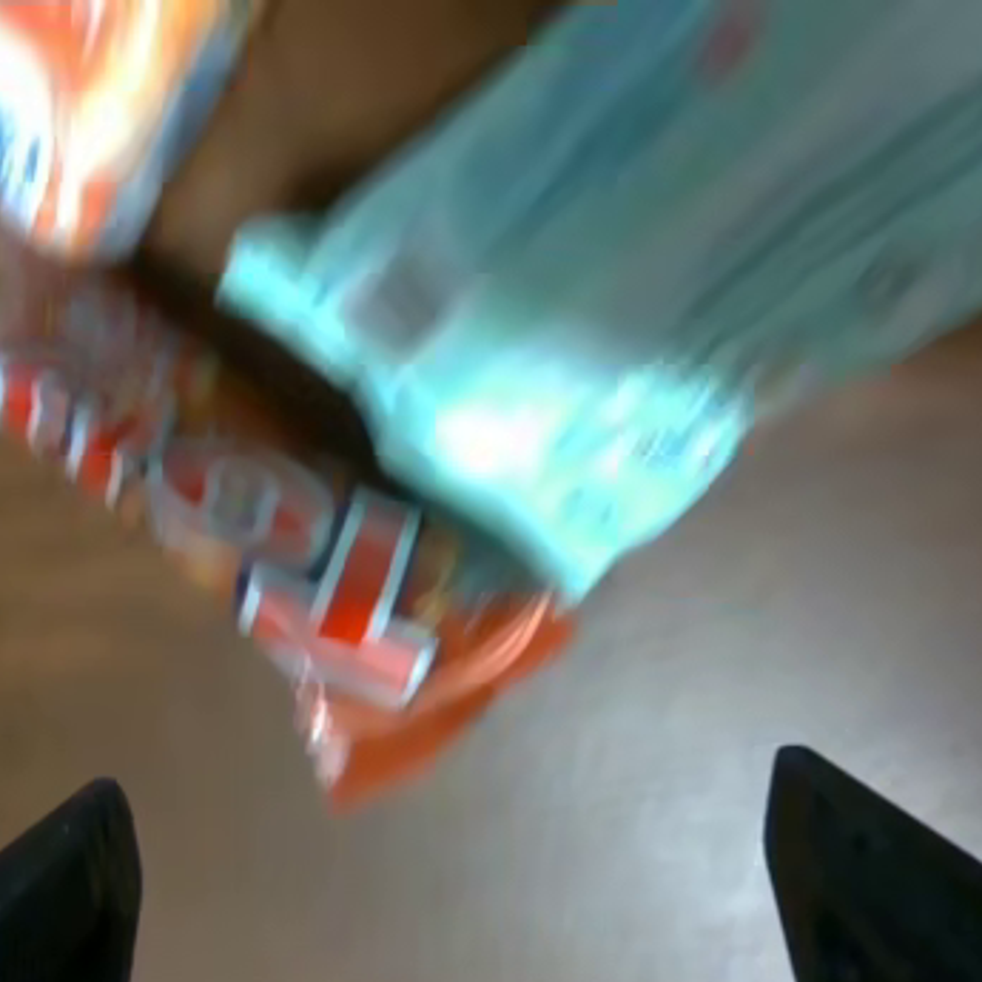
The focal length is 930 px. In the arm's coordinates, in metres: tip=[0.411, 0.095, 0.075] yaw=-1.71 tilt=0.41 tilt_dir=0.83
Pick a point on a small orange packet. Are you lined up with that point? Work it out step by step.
Small orange packet: pixel (388, 607)
Going straight down, the gripper lands at: (578, 618)
Offset right in the image ~ -0.027 m
Offset up in the image ~ 0.007 m
Image right, in the arm's axes = (cos(yaw), sin(yaw)) = (cos(-1.71), sin(-1.71)) = (-0.139, -0.990)
Image up, in the arm's axes = (-sin(yaw), cos(yaw)) = (0.990, -0.139)
Move = offset right * image right + offset up * image up = -0.027 * (-0.139, -0.990) + 0.007 * (0.990, -0.139) = (0.011, 0.026) m
New position = tip + move = (0.411, 0.095) + (0.011, 0.026) = (0.422, 0.121) m
Distance to move = sqrt(0.011**2 + 0.026**2) = 0.028 m
Lined up (within 0.02 m)? 0.028 >= 0.02, so no
